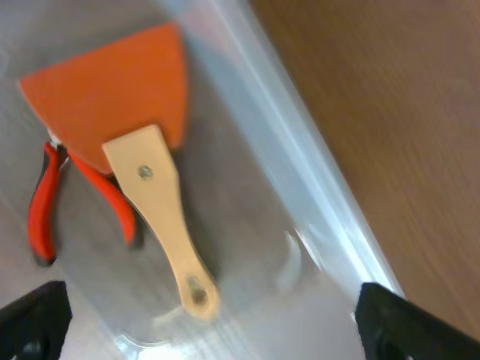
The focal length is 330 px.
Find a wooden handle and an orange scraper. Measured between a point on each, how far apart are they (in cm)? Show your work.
Wooden handle: at (137, 153), depth ≈ 19.3 cm
Orange scraper: at (108, 96), depth ≈ 19.4 cm
Difference in the image plane ≈ 3.9 cm
Depth difference = 19.4 - 19.3 = 0.1 cm
Total distance = √(difference in the image plane² + depth difference²) = √(3.9² + 0.1²) = 3.9 cm
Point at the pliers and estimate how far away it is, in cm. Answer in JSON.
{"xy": [57, 155], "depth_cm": 20.9}
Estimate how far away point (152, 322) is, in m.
0.234
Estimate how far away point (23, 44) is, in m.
0.201
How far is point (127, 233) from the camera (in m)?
0.213
